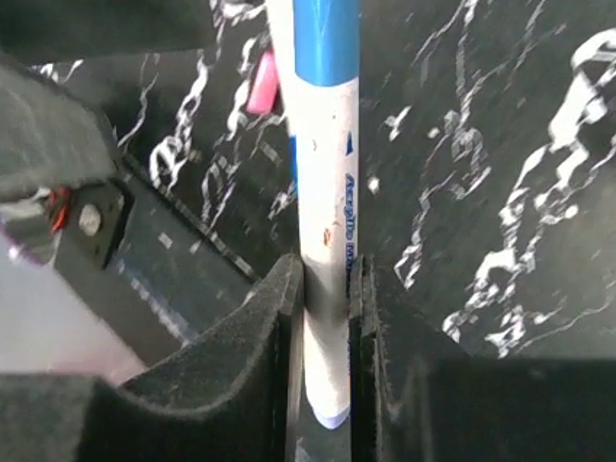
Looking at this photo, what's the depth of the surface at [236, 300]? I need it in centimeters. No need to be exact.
40 centimeters
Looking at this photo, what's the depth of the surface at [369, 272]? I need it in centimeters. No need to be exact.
13 centimeters
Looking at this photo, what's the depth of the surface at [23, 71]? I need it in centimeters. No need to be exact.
11 centimeters
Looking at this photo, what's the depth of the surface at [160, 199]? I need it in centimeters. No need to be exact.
42 centimeters
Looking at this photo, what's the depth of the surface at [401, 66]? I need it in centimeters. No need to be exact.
29 centimeters
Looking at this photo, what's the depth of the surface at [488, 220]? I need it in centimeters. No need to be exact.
28 centimeters
